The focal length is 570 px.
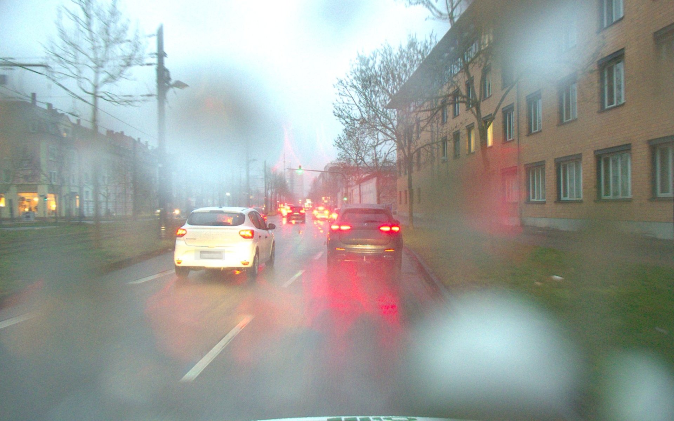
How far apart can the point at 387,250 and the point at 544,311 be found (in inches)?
225

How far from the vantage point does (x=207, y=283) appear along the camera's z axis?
11.1m

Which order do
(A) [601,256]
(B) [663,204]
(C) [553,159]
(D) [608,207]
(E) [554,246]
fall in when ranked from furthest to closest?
(C) [553,159] > (D) [608,207] > (B) [663,204] > (E) [554,246] > (A) [601,256]

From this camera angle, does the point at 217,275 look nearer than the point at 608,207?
Yes

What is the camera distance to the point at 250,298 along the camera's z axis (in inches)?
438

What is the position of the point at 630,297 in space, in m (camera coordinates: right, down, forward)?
(4.02, 1.20, 7.90)

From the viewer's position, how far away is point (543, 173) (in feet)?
98.8

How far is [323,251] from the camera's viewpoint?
43.0 feet

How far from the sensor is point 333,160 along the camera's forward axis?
1315 centimetres

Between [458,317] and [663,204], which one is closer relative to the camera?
[458,317]

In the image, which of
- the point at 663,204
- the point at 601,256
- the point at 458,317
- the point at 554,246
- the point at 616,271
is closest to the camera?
the point at 458,317

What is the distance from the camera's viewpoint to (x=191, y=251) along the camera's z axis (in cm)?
1109

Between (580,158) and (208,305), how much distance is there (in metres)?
20.3

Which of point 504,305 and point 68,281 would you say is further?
point 68,281

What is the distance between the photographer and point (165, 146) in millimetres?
22945

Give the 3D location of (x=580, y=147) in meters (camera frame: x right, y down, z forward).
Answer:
(10.56, -2.52, 25.14)

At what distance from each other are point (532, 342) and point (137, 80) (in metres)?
15.3

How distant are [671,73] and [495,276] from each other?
46.6 feet

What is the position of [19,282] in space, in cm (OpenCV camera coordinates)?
(-570, 128, 1001)

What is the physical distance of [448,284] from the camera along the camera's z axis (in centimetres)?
1067

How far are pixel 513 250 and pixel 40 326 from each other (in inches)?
481

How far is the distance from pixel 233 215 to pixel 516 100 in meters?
25.3

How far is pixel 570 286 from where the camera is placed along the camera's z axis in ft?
31.0
